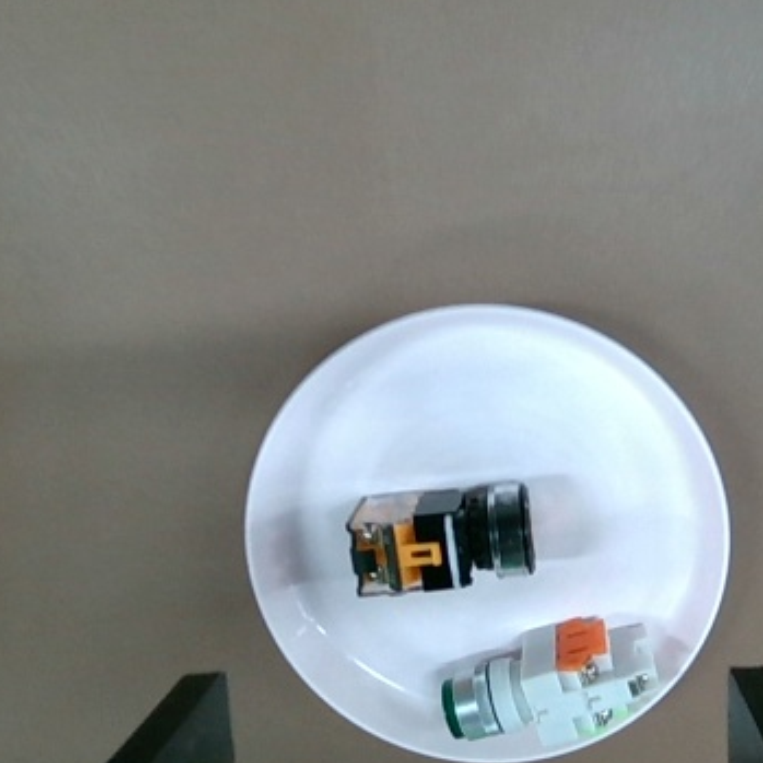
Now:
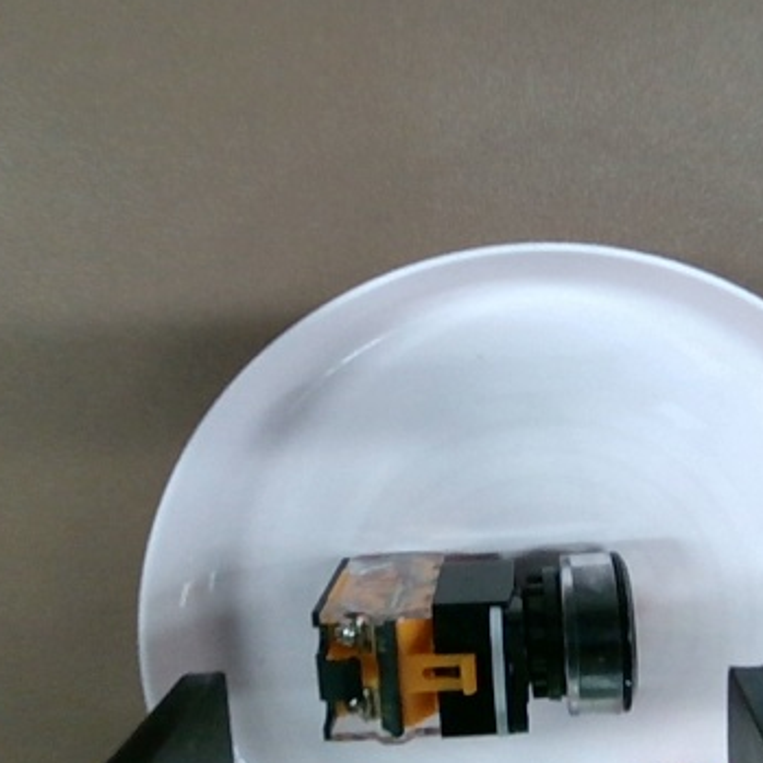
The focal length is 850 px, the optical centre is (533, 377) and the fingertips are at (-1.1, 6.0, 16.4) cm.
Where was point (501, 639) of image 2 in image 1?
[452, 533]
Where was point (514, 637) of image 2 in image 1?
[460, 532]
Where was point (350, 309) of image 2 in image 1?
[361, 347]
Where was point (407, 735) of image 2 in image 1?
[404, 591]
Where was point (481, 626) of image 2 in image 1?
[440, 526]
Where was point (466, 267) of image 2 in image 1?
[428, 320]
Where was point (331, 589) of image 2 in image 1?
[356, 512]
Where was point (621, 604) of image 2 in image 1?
[522, 512]
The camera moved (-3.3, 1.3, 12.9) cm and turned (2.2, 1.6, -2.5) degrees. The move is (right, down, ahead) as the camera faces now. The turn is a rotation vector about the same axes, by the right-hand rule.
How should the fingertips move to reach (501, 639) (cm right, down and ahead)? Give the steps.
Match in image 1: (452, 533)
Lens distortion: small
With the camera's turn undone = (452, 533) rotated by (-2.2, -1.6, 2.5) degrees = (420, 563)
Disparity in x = 420 - 501 = -81 px
Pixels from centre = 420 - 533 = -113 px
Depth = (focal length * move right - pixels from centre * move ahead) / disparity = (850 * (-3.3) - (-113) * 12.9) / (-81) = (-2805 - (-1457.7)) / (-81) = -1347.3 / (-81) = 16.6 cm
Right of the camera = (x - centre x) * depth / focal length = (501 - 533) * 16.6 / 850 = -0.6 cm
Down from the camera = (y - centre y) * depth / focal length = (639 - 377) * 16.6 / 850 = 5.1 cm
Offset = (right, down, depth) - fingertips = (-0.6, 5.1, 16.6) - (-1.1, 6.0, 16.4) = (0.5, -0.9, 0.2) cm
Is that point where the fingertips would close? yes
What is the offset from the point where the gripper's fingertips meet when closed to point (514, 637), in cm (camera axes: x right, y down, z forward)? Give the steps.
Match in image 1: (460, 532)
Lens distortion: small
With the camera's turn undone = (460, 532) rotated by (-2.2, -1.6, 2.5) degrees = (428, 563)
Disparity in x = 428 - 514 = -86 px
Pixels from centre = 428 - 533 = -105 px
Depth = (focal length * move right - pixels from centre * move ahead) / disparity = (850 * (-3.3) - (-105) * 12.9) / (-86) = (-2805 - (-1354.5)) / (-86) = -1450.5 / (-86) = 16.9 cm
Right of the camera = (x - centre x) * depth / focal length = (514 - 533) * 16.9 / 850 = -0.4 cm
Down from the camera = (y - centre y) * depth / focal length = (637 - 377) * 16.9 / 850 = 5.2 cm
Offset = (right, down, depth) - fingertips = (-0.4, 5.2, 16.9) - (-1.1, 6.0, 16.4) = (0.7, -0.8, 0.5) cm
Is that point where the fingertips would close? maybe
